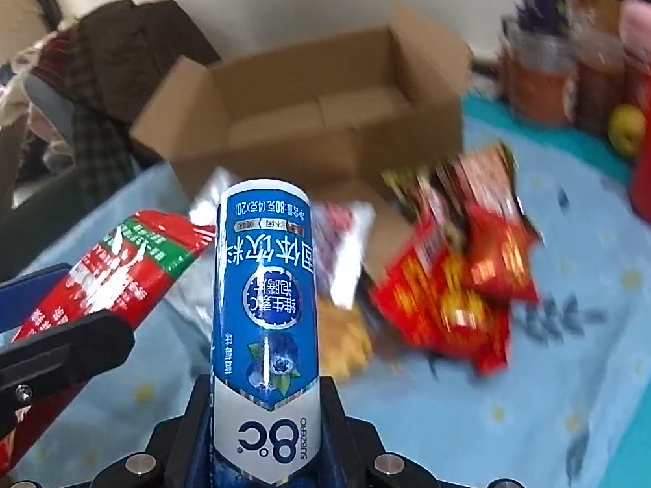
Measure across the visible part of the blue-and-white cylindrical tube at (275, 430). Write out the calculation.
Physical size ~ 2.6 cm
Edge pixels: (212, 430), (319, 430)
Apparent size = 319 - 212 = 107 px
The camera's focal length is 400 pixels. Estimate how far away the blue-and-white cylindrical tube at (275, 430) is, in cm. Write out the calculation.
Distance = focal length * physical size / apparent size = 400 * 2.6 / 107 = 9.7 cm
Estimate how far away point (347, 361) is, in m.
0.21
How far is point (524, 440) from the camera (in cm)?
16.4
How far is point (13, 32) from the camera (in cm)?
203.2
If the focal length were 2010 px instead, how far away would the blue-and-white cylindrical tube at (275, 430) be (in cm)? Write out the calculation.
Distance = focal length * physical size / apparent size = 2010 * 2.6 / 107 = 48.8 cm
